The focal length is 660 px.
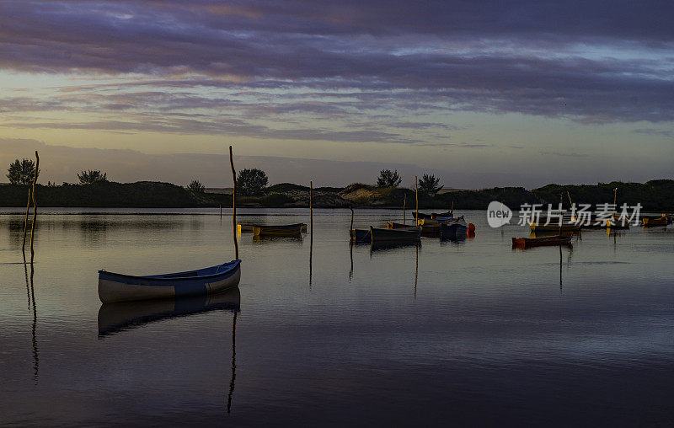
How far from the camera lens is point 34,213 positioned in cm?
4566

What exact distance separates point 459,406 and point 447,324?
8.88 meters

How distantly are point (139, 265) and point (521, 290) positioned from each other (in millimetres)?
23642

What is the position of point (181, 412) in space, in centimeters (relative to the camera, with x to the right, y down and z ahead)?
(-308, 393, 1301)

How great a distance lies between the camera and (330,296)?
29.0 m

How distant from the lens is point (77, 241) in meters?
61.7

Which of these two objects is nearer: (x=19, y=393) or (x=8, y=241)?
(x=19, y=393)

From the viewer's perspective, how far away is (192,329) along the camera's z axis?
21.5 m

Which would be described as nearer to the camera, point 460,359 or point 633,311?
point 460,359

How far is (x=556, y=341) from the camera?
771 inches

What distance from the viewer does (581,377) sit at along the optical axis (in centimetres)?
1558

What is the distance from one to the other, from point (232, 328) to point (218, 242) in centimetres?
4515

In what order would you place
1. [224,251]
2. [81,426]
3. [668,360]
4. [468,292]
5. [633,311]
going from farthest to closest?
1. [224,251]
2. [468,292]
3. [633,311]
4. [668,360]
5. [81,426]

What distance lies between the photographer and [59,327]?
70.6 feet

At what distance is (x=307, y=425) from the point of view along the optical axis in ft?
40.7

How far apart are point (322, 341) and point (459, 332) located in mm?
4567

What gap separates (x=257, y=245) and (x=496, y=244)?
24.0 meters

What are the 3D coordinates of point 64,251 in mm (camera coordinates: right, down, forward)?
(-21138, 2908, 50969)

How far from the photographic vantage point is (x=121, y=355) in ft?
58.1

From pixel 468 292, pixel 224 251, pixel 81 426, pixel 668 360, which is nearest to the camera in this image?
pixel 81 426

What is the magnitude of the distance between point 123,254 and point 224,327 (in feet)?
98.7

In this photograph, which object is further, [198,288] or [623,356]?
[198,288]

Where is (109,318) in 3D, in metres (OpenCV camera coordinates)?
(-8.05, 3.67, 23.20)
